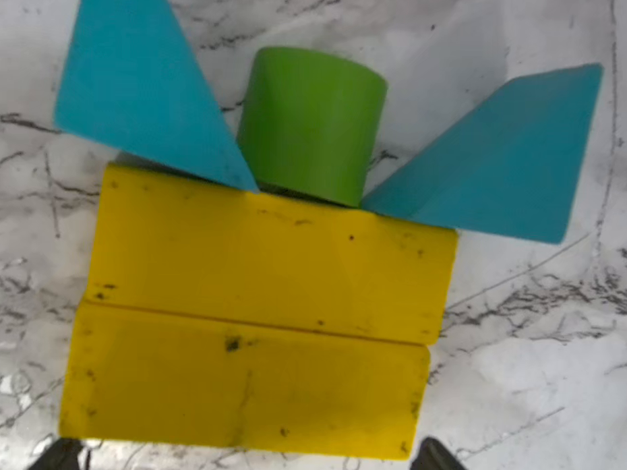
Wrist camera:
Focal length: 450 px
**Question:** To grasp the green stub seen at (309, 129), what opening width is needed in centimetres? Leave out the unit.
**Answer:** 3.3

